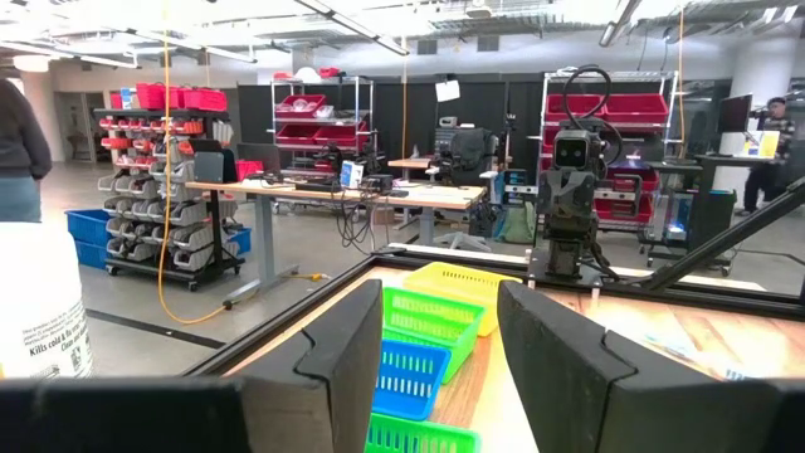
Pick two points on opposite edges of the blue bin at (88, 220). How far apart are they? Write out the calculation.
Physical size ≈ 25.7 cm
Opposite edges: (87, 211), (89, 243)
Apparent size = √((89 − 87)² + (243 − 211)²) = 32 px
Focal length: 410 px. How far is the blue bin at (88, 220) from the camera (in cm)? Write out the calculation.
Depth = focal length × physical size ÷ apparent size = 410 × 25.7 ÷ 32 = 329.3 cm
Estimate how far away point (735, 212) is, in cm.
360.0
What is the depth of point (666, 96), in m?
3.895
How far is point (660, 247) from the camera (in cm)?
365.3
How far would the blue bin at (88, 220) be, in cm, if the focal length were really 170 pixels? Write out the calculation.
Depth = focal length × physical size ÷ apparent size = 170 × 25.7 ÷ 32 = 136.5 cm
